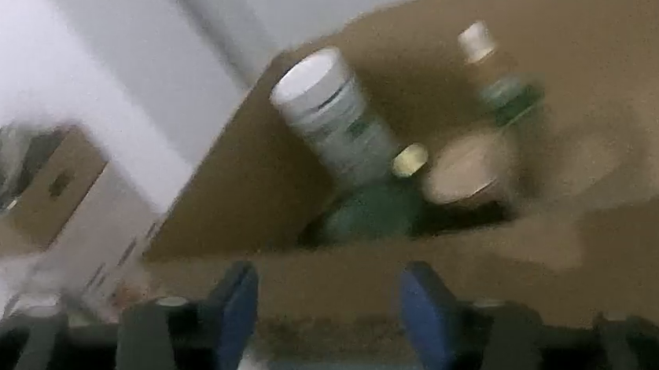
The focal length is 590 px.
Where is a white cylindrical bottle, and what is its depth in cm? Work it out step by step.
Position in the image: (320, 98)
Edge pixels: (306, 142), (366, 103)
Apparent span = √((366 − 306)² + (142 − 103)²) = 72 px
Real span ≈ 5.1 cm
Distance from the camera = focal length × real span ÷ apparent span = 590 × 5.1 ÷ 72 = 41.8 cm
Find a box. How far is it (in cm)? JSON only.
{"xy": [27, 226], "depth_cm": 113.4}
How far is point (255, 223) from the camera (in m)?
0.42
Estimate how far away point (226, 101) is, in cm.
139.6
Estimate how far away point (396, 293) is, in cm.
25.3
